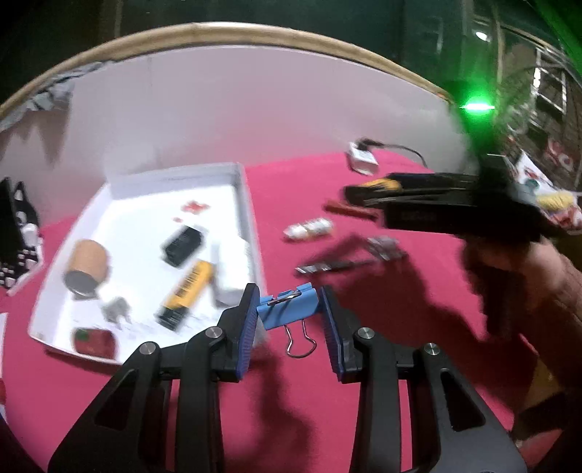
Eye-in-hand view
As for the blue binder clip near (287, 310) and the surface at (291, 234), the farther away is the surface at (291, 234).
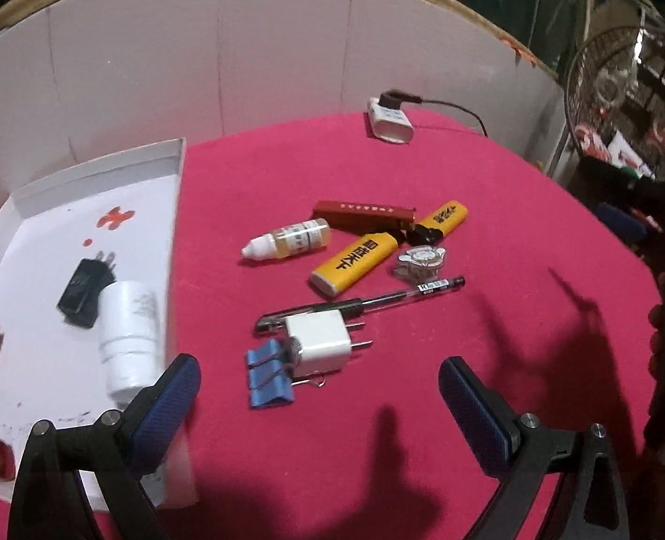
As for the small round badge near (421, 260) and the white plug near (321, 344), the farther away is the small round badge.
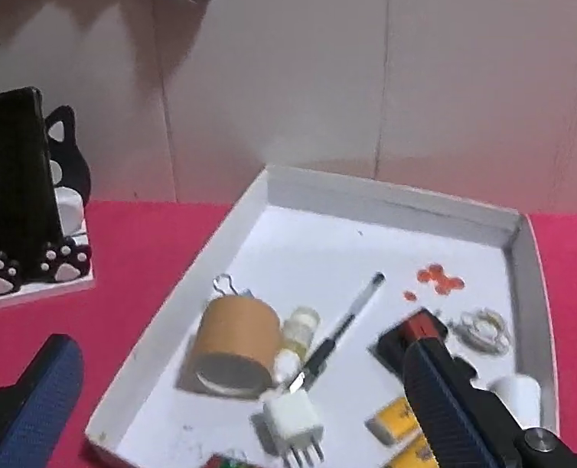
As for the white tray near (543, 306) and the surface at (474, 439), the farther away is the white tray near (543, 306).
